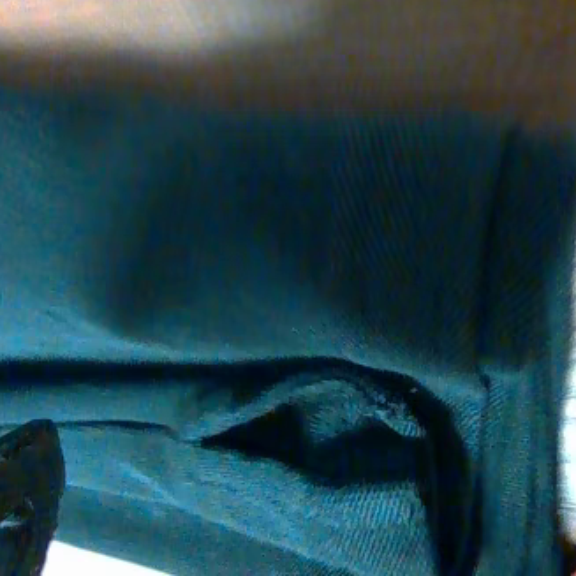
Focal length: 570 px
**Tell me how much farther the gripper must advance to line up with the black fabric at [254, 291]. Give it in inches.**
That'd be 0.9 in.

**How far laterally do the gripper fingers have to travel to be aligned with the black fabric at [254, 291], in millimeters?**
13 mm to the left or so.

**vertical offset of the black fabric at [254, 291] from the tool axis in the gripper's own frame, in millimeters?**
Move 21 mm up.

